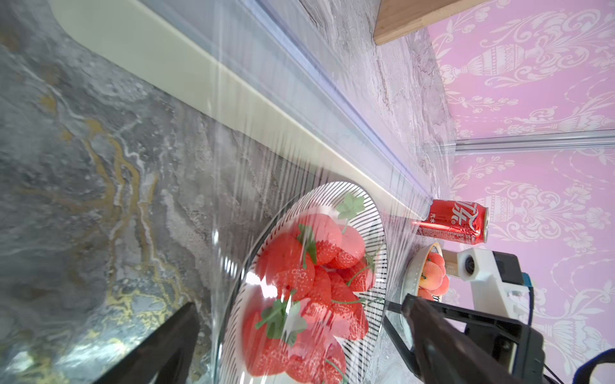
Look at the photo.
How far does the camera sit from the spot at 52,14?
8.9 cm.

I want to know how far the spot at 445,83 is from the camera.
57.9 cm.

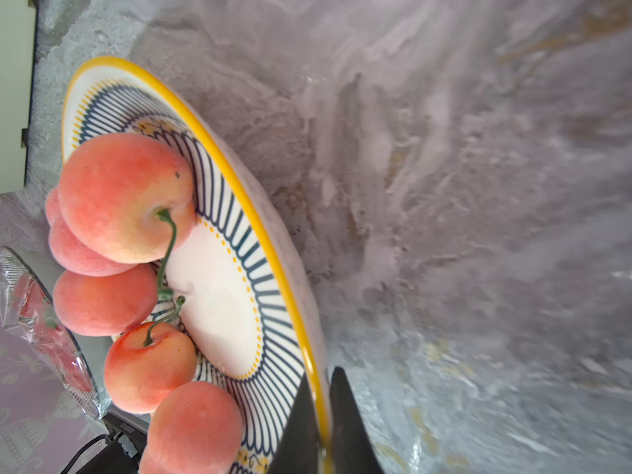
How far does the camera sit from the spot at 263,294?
11.4 cm.

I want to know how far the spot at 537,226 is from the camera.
7.5 cm.

